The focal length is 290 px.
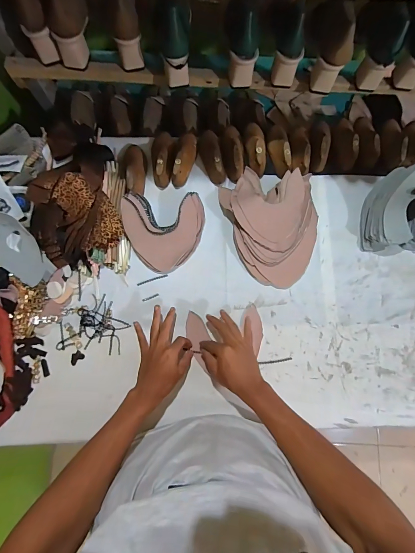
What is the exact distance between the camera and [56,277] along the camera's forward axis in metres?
0.627

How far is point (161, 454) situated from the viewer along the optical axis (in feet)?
1.355

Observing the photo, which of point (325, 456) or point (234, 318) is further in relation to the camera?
point (234, 318)

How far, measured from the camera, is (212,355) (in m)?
0.561

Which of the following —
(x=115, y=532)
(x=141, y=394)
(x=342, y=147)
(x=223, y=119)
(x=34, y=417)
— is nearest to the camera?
(x=115, y=532)

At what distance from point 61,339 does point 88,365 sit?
0.266 feet

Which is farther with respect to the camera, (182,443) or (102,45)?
(102,45)

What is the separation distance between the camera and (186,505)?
0.308m

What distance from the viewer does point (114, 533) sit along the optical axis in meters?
0.294

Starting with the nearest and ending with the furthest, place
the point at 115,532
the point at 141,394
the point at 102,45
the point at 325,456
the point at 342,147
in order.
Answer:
the point at 115,532 → the point at 325,456 → the point at 141,394 → the point at 342,147 → the point at 102,45

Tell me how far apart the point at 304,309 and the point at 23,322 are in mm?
613

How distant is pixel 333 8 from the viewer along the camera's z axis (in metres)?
0.537

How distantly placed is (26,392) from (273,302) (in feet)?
1.821

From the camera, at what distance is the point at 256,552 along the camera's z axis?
10.25 inches

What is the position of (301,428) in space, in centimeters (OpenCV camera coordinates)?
(14.7, 23.7, 44.4)

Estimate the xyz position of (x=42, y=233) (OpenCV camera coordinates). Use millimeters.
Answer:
(-343, -90, 594)

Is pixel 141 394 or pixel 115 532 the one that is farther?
pixel 141 394

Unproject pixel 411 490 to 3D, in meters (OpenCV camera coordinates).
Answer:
(0.906, 0.952, 1.268)

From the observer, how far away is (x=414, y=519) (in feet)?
4.077

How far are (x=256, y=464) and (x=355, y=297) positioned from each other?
43.2cm

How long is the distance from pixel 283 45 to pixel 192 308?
0.554m

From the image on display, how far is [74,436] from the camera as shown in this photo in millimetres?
562

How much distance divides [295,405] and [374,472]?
109.7 centimetres
